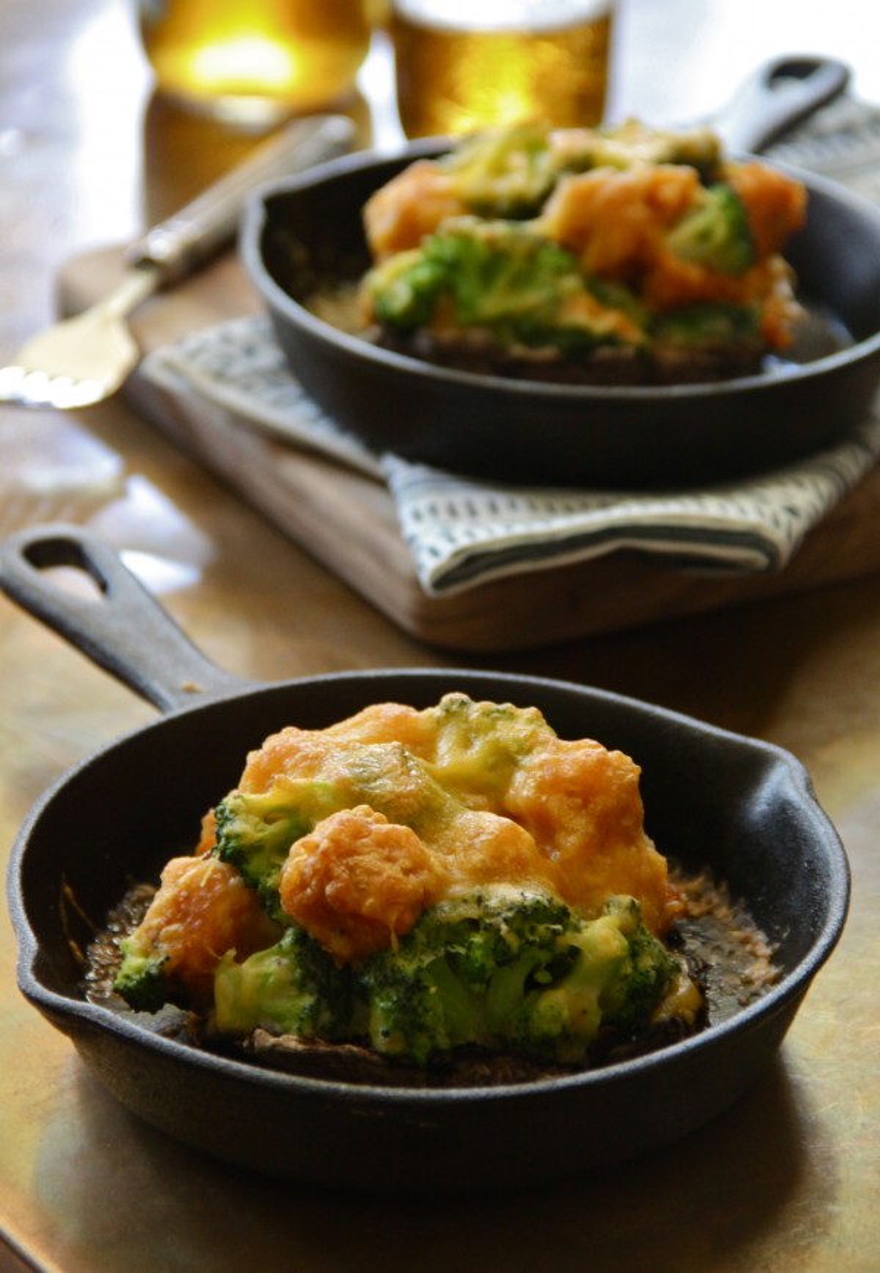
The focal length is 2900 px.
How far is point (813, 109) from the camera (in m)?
0.873
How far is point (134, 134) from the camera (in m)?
1.022
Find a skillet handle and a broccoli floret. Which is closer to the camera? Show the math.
Skillet handle: at (778, 100), depth ≈ 87.8 cm
Broccoli floret: at (514, 977), depth ≈ 46.9 cm
Comparison: 46.9 < 87.8
Answer: broccoli floret
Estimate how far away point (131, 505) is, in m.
0.744
